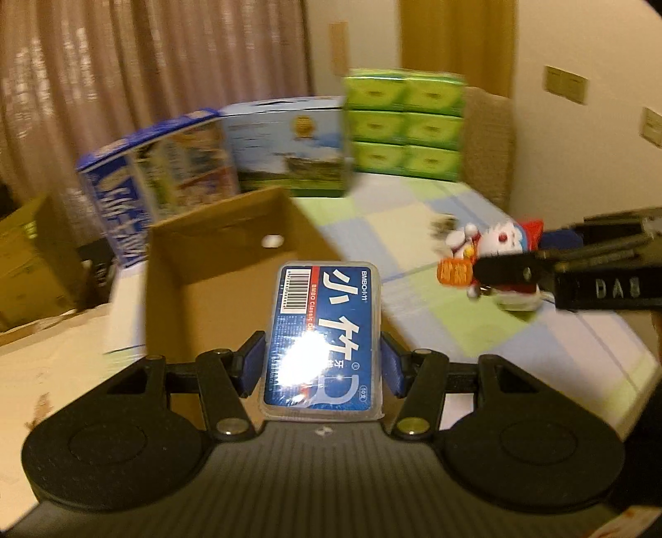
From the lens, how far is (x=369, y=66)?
33.22 inches

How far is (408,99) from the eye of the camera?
23.36 inches

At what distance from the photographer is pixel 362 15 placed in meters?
0.743

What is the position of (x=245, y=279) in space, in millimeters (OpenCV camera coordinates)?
(-125, 27, 488)

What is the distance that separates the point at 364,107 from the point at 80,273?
1243 millimetres

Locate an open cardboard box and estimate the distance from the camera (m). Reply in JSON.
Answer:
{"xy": [232, 265], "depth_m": 0.498}

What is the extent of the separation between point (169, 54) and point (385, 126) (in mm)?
1148

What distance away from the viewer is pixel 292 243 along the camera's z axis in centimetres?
50.8

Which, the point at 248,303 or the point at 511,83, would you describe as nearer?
the point at 248,303

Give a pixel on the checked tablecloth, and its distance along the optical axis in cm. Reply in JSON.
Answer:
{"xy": [414, 232], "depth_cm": 55.4}

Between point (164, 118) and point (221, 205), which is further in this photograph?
point (164, 118)

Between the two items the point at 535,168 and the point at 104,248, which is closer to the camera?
the point at 535,168

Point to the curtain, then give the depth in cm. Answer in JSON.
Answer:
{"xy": [166, 62], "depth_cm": 106.3}

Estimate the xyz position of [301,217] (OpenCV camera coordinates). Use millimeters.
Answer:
(-30, -59, 405)

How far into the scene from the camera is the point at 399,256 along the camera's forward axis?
0.507 m

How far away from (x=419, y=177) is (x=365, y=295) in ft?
2.100

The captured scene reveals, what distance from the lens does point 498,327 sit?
376 mm

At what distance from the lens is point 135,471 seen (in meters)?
0.040

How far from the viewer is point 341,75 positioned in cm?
102.6

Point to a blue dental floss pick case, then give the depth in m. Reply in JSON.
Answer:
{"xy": [323, 335], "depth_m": 0.138}

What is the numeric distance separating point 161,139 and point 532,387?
0.567 metres
